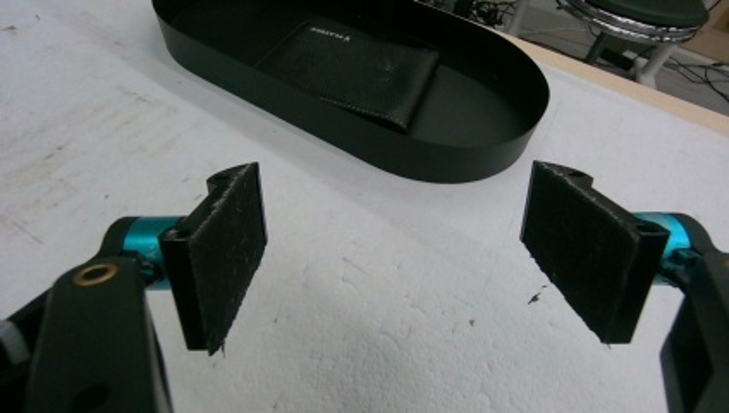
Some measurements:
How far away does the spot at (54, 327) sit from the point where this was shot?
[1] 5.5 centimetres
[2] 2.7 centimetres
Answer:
1
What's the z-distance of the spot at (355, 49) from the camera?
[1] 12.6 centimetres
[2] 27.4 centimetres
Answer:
2
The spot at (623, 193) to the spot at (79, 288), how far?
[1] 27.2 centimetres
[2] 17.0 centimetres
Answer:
1
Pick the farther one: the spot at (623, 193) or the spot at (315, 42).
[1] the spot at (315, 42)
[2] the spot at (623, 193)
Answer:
1
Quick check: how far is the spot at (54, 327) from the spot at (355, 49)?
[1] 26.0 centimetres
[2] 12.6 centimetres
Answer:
1
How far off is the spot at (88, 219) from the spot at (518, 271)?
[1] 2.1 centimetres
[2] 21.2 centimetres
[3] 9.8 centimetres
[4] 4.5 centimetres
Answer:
2
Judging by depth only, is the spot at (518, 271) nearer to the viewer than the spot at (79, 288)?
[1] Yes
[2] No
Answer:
2
